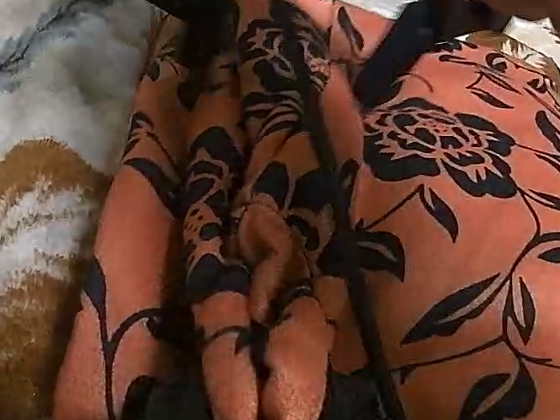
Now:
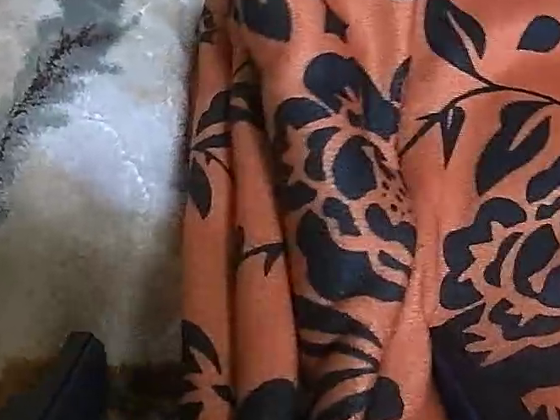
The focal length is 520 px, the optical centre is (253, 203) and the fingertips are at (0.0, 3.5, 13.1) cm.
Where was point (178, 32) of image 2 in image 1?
[149, 11]
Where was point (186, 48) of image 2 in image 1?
[152, 20]
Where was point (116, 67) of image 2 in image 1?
[110, 18]
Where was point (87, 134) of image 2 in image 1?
[86, 47]
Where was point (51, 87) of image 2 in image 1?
[67, 19]
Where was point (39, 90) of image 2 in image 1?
[57, 20]
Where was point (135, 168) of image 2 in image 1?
[110, 70]
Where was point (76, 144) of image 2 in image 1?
[77, 51]
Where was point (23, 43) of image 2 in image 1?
out of view
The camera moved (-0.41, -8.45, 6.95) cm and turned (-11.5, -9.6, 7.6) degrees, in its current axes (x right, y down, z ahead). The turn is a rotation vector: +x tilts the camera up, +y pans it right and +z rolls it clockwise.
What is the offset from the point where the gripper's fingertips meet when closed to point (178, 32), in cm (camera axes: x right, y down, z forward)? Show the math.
In image 1: (149, 11)
Lens distortion: too large to triangulate
Estimated depth ≈ 16.1 cm
Right of the camera ≈ -2.4 cm
Down from the camera ≈ -5.5 cm
Offset = (right, down, depth) − fingertips = (-2.4, -5.5, 16.1) − (0.0, 3.5, 13.1) = (-2.4, -9.0, 3.0) cm
Between the fingers? no
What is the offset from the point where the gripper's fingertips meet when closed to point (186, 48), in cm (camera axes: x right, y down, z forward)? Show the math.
In image 1: (152, 20)
Lens distortion: large, but it mostly cancels out here
With the camera's turn undone = (152, 20) rotated by (11.5, 9.6, -7.6) degrees = (203, -91)
Shift in y = -91 − 48 = -139 px
Pixels from centre = -91 − 203 = -294 px
Depth = (focal length × move down − pixels from centre × move ahead) / shift = (520 × (-8.45) − (-294) × 6.95) / (-139) = (-4394 − (-2043.3)) / (-139) = -2350.7 / (-139) = 16.9 cm
Right of the camera ≈ -2.3 cm
Down from the camera ≈ -5.2 cm
Offset = (right, down, depth) − fingertips = (-2.3, -5.2, 16.9) − (0.0, 3.5, 13.1) = (-2.3, -8.7, 3.8) cm
Between the fingers? no
